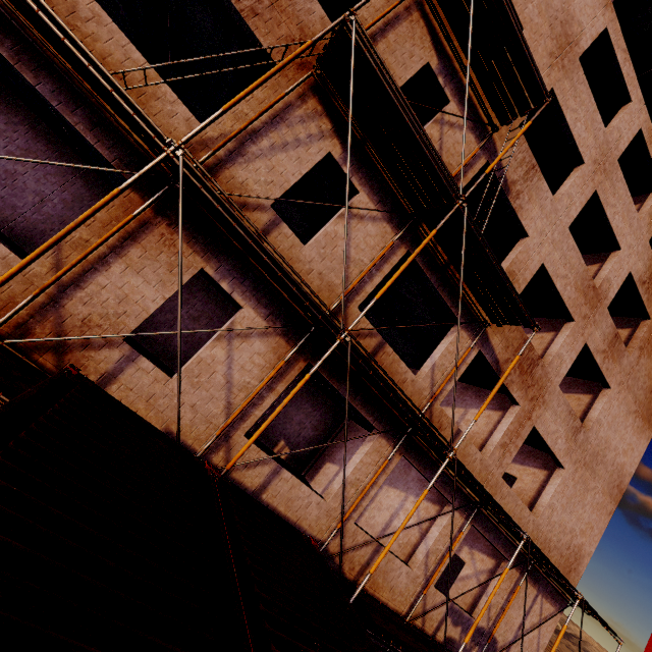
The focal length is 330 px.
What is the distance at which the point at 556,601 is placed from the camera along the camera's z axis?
12.8m

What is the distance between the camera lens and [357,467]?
27.9 feet

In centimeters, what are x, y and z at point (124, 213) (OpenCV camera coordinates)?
(-371, -207, 600)

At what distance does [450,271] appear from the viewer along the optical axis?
9.09 metres

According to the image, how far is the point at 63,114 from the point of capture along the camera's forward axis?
5.55m

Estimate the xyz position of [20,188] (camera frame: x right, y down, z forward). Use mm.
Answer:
(-10690, -4801, 11422)

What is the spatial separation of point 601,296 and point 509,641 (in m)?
13.1

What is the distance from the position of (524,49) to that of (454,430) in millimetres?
9884

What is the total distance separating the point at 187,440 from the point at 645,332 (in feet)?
60.8

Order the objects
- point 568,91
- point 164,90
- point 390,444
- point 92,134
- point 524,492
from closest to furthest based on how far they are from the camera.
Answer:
point 92,134 < point 164,90 < point 390,444 < point 568,91 < point 524,492

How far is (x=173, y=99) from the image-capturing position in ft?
20.4

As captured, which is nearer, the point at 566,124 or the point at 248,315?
the point at 248,315

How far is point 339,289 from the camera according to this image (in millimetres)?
7941

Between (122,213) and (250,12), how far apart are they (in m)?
4.90

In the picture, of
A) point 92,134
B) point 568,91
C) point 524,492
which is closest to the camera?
point 92,134

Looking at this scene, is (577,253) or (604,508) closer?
(577,253)

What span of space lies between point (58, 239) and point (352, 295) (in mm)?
5680

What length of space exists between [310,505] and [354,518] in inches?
55.2

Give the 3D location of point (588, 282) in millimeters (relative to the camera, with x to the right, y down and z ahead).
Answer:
(9839, -1624, 12227)

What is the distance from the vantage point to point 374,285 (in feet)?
27.4

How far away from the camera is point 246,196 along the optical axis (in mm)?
6695

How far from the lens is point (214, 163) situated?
6.58 metres
